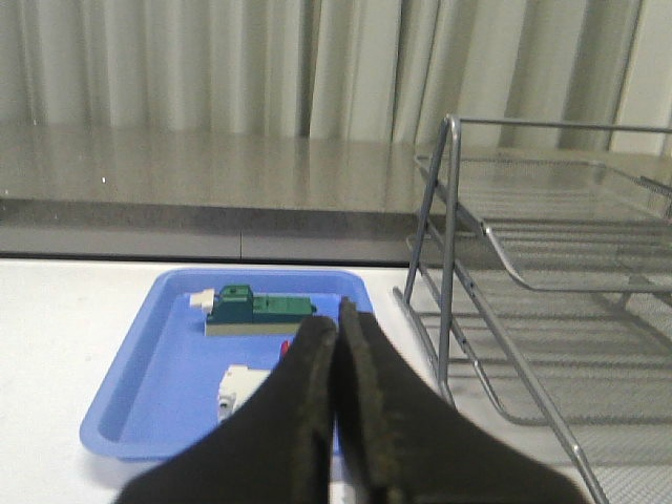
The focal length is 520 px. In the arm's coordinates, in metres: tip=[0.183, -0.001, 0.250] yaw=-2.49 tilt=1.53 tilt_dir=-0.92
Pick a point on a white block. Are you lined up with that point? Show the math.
White block: at (239, 387)
Where the gripper would land if it went straight down: below the image
Gap right in the image ≈ -0.059 m
Gap up in the image ≈ 0.262 m
Image right, in the arm's axes = (cos(yaw), sin(yaw)) = (cos(-2.49), sin(-2.49)) = (-0.795, -0.606)
Image up, in the arm's axes = (-sin(yaw), cos(yaw)) = (0.606, -0.795)
Move = gap right × image right + gap up × image up = -0.059 × (-0.795, -0.606) + 0.262 × (0.606, -0.795) = (0.206, -0.173) m
New position = tip + move = (0.183, -0.001) + (0.206, -0.173) = (0.389, -0.174) m
Length of the move = √(0.206² + (-0.173)²) = 0.269 m
Lined up (within 0.02 m)? 0.269 ≥ 0.02, so no
